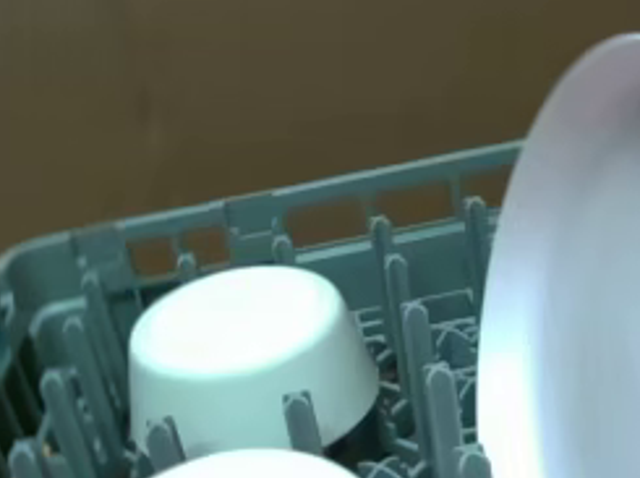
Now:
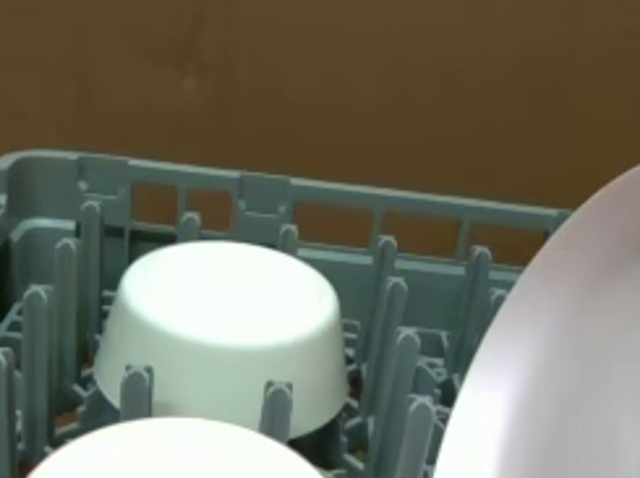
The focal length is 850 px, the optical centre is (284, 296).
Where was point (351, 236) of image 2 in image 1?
[346, 227]
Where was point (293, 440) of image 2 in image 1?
[334, 443]
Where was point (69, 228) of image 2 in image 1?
[80, 306]
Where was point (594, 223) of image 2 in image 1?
[553, 141]
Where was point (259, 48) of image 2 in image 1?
[208, 77]
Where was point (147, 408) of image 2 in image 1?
[178, 457]
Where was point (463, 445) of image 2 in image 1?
[494, 397]
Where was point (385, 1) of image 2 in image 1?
out of view
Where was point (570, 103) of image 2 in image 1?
[522, 28]
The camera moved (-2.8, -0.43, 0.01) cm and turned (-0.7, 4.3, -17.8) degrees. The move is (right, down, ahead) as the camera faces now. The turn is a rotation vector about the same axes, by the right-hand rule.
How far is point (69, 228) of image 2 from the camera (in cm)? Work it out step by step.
In image 1: (80, 306)
Lens distortion: small
With the camera's turn undone = (80, 306) rotated by (0.7, -4.3, 17.8) degrees = (21, 222)
Shift in x = 21 − 69 = -48 px
Pixels from centre = 21 − 284 = -263 px
Depth = (focal length × move right − pixels from centre × move ahead) / shift = (850 × (-2.8) − (-263) × 0.01) / (-48) = (-2380 − (-2.63)) / (-48) = -2377.37 / (-48) = 49.5 cm
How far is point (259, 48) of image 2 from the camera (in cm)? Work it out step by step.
In image 1: (208, 77)
Lens distortion: small
With the camera's turn undone = (208, 77) rotated by (0.7, -4.3, 17.8) degrees = (217, 42)
Shift in x = 217 − 259 = -42 px
Pixels from centre = 217 − 284 = -67 px
Depth = (focal length × move right − pixels from centre × move ahead) / shift = (850 × (-2.8) − (-67) × 0.01) / (-42) = (-2380 − (-0.67)) / (-42) = -2379.33 / (-42) = 56.7 cm
